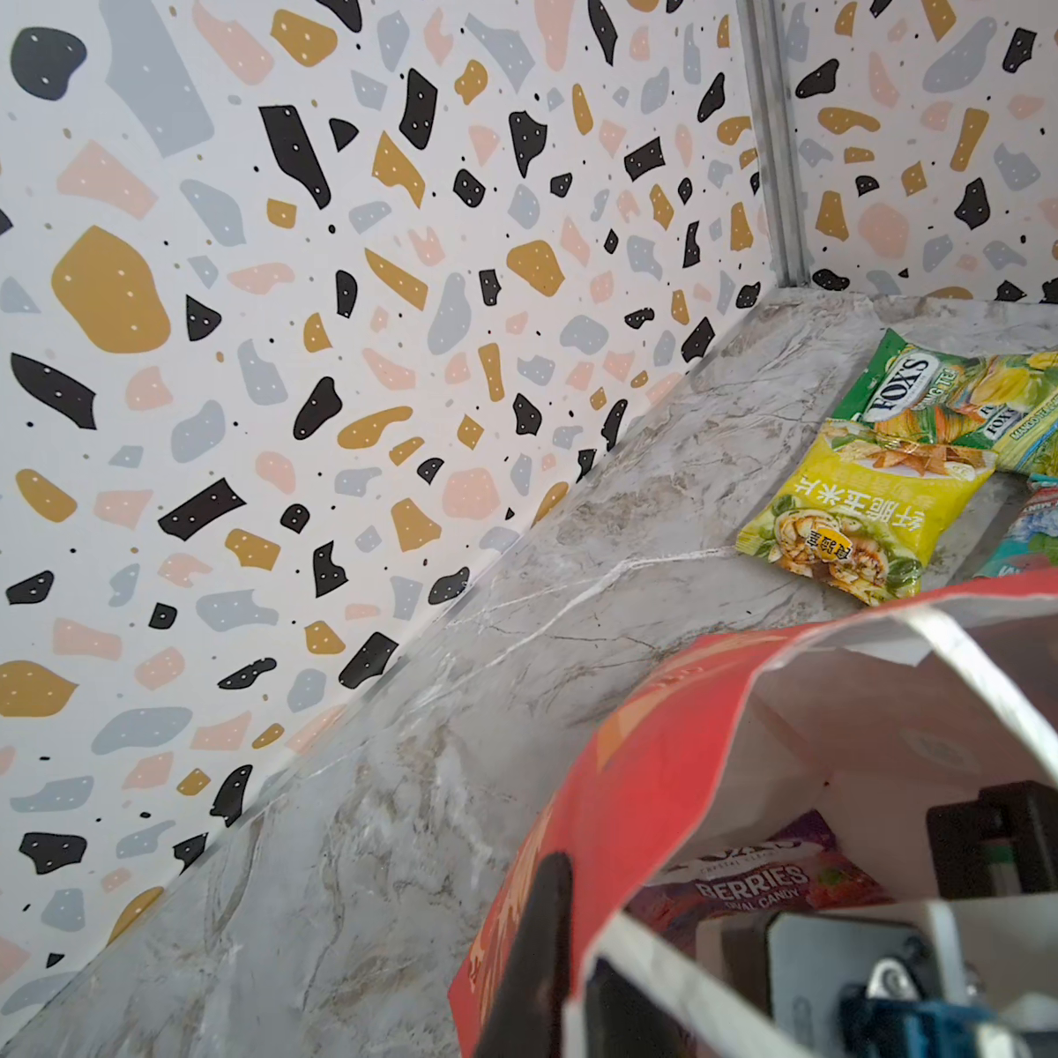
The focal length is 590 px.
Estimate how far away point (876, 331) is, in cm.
59.7
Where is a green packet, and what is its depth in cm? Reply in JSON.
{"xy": [1004, 406], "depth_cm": 42.7}
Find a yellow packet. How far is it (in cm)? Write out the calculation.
Location: (875, 494)
Edges: (832, 585), (892, 438)
Size in pixels = √((892 - 832)² + (585 - 438)²) = 159 px
Actual size ≈ 11.7 cm
Depth = focal length × actual size / size in pixels = 590 × 11.7 / 159 = 43.4 cm
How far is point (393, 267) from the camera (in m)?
0.466
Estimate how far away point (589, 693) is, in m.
0.448
